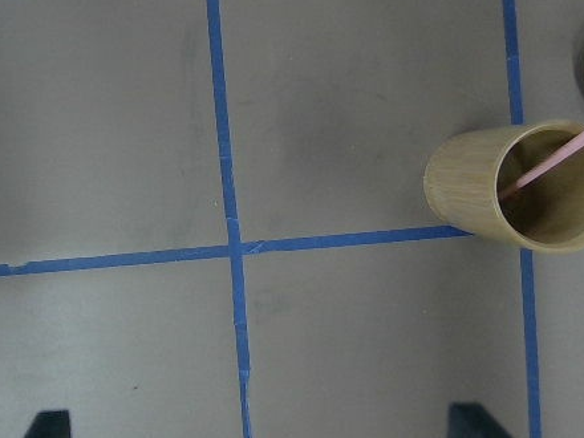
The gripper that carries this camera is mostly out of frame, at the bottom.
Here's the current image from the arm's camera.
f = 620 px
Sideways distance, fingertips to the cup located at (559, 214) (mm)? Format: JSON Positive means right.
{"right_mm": 228}
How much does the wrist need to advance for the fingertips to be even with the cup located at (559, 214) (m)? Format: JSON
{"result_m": 0.270}
